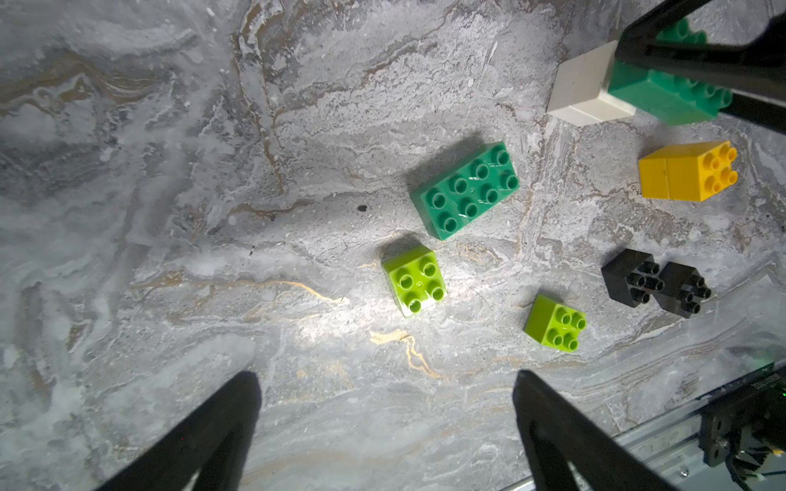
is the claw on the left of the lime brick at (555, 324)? Yep.
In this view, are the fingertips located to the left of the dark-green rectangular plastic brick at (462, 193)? Yep.
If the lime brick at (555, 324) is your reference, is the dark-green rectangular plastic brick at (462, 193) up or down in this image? up
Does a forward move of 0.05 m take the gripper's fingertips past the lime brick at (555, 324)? Nope.
